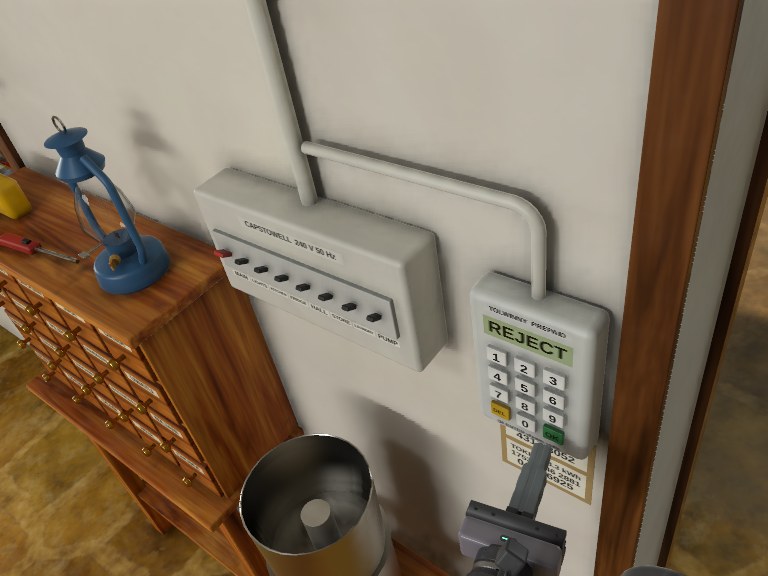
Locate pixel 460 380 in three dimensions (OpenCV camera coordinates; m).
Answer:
(0.116, 0.140, 1.002)

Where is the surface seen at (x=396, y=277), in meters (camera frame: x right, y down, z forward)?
(0.015, -0.013, 0.806)

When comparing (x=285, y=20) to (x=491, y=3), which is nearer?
(x=491, y=3)

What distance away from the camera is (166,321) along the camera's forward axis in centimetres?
111.8

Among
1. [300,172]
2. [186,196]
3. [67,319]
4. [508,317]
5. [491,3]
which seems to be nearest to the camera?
[491,3]

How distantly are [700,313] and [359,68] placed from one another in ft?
1.57

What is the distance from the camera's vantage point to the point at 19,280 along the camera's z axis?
1.34 metres

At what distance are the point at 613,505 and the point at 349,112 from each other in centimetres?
64.4

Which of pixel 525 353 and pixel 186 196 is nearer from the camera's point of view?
pixel 525 353

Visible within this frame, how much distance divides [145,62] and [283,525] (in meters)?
0.83

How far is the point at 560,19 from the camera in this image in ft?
1.83

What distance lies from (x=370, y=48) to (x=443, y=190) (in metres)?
0.17

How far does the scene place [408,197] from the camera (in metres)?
0.82

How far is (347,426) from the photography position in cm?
138.1

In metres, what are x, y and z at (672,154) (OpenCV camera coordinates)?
(0.242, -0.112, 0.554)

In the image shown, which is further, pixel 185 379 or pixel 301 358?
pixel 301 358

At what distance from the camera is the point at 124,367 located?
1.25 m

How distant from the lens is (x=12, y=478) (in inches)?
101.82

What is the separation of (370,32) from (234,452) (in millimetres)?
976

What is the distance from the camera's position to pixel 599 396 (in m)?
0.79

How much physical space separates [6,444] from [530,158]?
9.135 feet

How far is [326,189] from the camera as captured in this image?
91.4 centimetres

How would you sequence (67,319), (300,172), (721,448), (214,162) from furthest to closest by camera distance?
(721,448) > (67,319) > (214,162) > (300,172)
